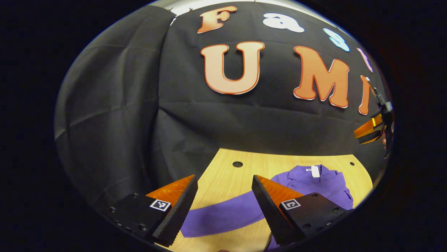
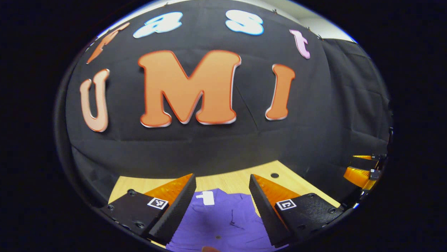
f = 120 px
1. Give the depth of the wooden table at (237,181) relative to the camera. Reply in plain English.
From where the picture was taken, the wooden table at (237,181) is about 62.8 cm away.
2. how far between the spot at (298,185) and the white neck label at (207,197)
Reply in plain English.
The segment joining the spot at (298,185) and the white neck label at (207,197) has a length of 55.8 cm.
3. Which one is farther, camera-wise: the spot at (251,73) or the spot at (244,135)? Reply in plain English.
For the spot at (251,73) versus the spot at (244,135), the deeper object is the spot at (244,135).
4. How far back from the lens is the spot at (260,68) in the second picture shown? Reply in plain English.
The range from the camera to the spot at (260,68) in the second picture shown is 41.4 cm.
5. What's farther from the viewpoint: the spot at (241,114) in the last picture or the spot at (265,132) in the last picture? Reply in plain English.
Of the pair the spot at (241,114) in the last picture and the spot at (265,132) in the last picture, the one farther out is the spot at (265,132) in the last picture.
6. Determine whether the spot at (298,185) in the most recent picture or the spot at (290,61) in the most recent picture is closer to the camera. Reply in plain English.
Between the spot at (298,185) in the most recent picture and the spot at (290,61) in the most recent picture, the lens is nearest to the spot at (290,61) in the most recent picture.
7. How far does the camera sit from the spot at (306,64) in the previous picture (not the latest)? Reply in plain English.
The z-distance from the camera to the spot at (306,64) in the previous picture (not the latest) is 37.0 cm.
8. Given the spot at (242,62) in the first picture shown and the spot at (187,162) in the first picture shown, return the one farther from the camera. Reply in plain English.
Given the spot at (242,62) in the first picture shown and the spot at (187,162) in the first picture shown, the farther one from the lens is the spot at (187,162) in the first picture shown.
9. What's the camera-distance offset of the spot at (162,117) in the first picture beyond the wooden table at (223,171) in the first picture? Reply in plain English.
The spot at (162,117) in the first picture sits deeper in the scene than the wooden table at (223,171) in the first picture, by 20.6 cm.
